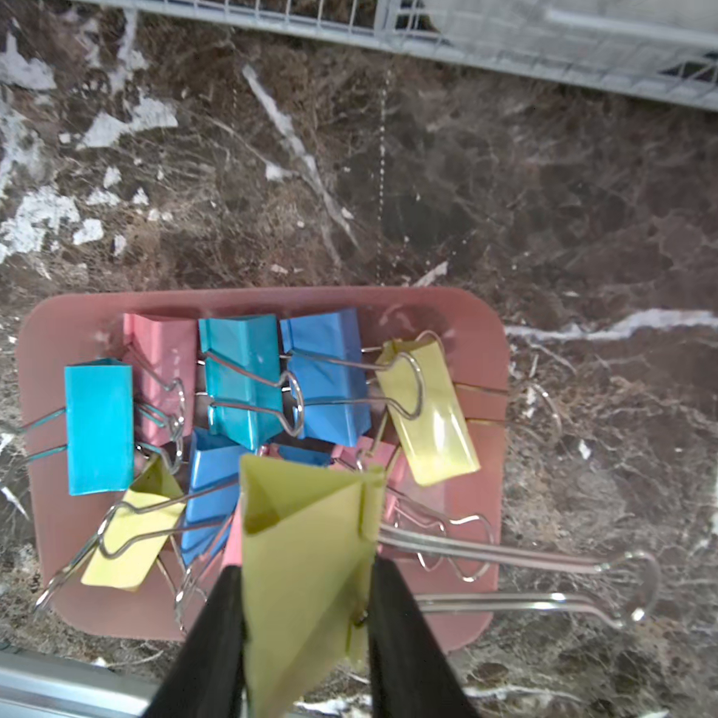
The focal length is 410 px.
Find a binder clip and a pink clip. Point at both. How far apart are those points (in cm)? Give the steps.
Binder clip: pixel (246, 377), depth ≈ 16.5 cm
Pink clip: pixel (161, 339), depth ≈ 16.9 cm
Difference across the image ≈ 3.9 cm
Depth difference = 16.9 − 16.5 = 0.4 cm
Total distance = √(difference across the image² + depth difference²) = √(3.9² + 0.4²) = 3.9 cm
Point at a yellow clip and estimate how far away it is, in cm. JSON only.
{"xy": [121, 572], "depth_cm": 17.7}
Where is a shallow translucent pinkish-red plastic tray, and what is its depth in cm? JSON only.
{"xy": [477, 352], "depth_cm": 18.3}
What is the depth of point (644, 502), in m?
0.186
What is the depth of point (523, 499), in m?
0.190
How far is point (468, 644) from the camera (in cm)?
20.1
